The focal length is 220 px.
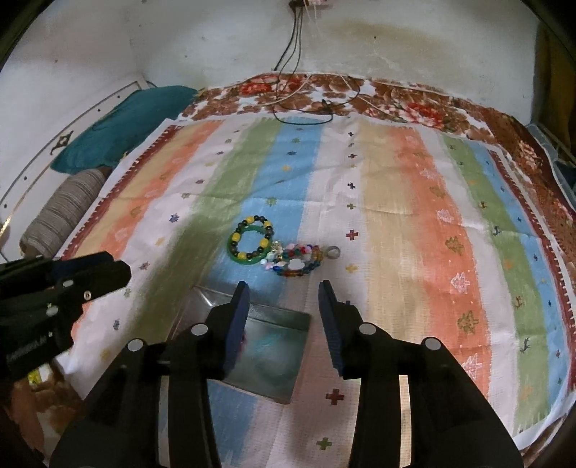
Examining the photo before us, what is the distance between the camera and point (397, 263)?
29.6 centimetres

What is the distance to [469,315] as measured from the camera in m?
0.23

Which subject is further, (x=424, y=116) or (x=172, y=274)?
(x=424, y=116)

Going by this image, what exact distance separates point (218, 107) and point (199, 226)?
24.84 inches

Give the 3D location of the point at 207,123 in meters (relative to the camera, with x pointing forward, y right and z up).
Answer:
(0.681, -0.285, 0.397)

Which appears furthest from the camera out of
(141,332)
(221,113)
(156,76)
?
(156,76)

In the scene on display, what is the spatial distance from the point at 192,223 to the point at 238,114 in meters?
0.51

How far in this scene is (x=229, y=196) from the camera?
0.42m

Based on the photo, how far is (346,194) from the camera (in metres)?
0.39

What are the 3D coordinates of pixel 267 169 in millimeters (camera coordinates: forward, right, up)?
(467, -44, 143)

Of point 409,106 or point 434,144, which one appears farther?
point 409,106

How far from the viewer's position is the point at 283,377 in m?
0.22

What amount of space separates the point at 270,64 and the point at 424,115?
0.67 m

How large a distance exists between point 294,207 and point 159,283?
26.1 centimetres

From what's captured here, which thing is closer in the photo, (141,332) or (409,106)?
(141,332)

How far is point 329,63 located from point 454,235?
32.72 inches

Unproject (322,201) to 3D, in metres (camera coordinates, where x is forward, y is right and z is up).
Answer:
(0.386, 0.061, 0.059)

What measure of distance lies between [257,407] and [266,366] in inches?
2.09

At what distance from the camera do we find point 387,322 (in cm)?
24.5

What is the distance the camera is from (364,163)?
1.470 feet

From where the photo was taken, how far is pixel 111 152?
54.6 centimetres

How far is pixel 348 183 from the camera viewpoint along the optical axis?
407 millimetres

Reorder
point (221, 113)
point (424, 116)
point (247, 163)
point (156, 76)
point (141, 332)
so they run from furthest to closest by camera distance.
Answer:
point (156, 76) → point (221, 113) → point (424, 116) → point (247, 163) → point (141, 332)
